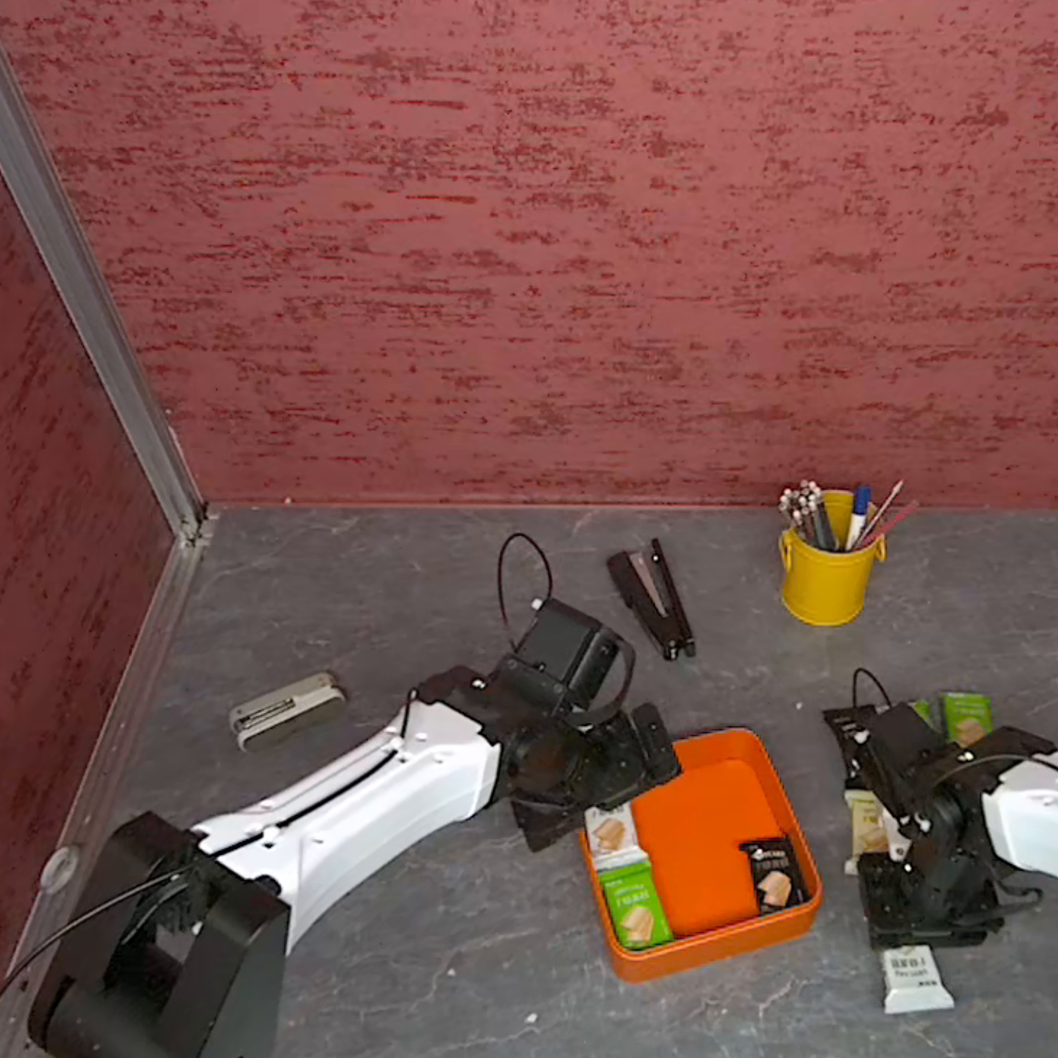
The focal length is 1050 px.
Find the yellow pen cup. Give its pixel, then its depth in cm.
(825, 587), 111.3 cm
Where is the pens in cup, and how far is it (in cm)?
(850, 516), 109.7 cm
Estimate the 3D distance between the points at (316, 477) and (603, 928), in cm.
66.1
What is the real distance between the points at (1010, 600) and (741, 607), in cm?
29.8
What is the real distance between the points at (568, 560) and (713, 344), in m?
0.29
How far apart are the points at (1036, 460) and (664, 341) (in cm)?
46.1
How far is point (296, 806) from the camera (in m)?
0.52
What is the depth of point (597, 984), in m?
0.88
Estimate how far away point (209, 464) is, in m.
1.22
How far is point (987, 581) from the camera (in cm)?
118.1
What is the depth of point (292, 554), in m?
1.20
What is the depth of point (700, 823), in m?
0.96
